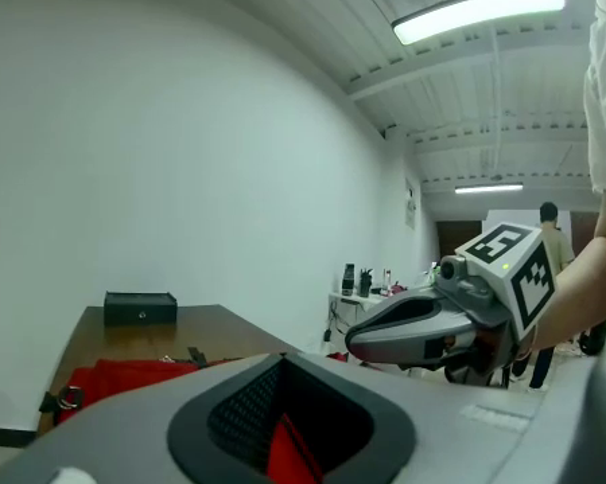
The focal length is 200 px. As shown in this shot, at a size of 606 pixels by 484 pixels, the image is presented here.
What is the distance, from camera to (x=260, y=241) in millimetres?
1118

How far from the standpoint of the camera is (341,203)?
172.1 cm

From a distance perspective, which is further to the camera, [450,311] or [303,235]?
[303,235]

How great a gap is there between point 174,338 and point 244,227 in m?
0.668

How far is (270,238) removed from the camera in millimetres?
1167

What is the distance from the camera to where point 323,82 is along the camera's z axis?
1.613m

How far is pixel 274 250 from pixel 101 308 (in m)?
0.904

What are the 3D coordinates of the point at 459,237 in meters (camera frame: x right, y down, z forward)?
(3.934, -0.179, 4.574)

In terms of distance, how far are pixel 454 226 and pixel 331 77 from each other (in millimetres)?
4738

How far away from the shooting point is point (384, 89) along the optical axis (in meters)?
1.756

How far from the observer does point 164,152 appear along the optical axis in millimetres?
735

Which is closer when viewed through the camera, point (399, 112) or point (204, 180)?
point (204, 180)

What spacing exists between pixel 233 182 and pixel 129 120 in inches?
22.16

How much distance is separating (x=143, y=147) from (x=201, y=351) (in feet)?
2.745

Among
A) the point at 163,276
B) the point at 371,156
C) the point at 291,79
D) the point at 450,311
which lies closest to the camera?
the point at 450,311

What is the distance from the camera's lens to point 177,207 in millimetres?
785

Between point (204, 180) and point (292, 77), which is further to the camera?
point (292, 77)

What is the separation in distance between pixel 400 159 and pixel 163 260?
2736 millimetres

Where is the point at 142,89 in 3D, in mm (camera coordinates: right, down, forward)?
(-681, -709, 628)

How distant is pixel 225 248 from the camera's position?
95.9 cm

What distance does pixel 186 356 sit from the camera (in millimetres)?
401

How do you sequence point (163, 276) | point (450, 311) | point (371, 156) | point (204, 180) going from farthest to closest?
point (371, 156) → point (204, 180) → point (163, 276) → point (450, 311)

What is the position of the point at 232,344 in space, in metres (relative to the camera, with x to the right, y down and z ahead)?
(-0.201, 0.300, 0.522)
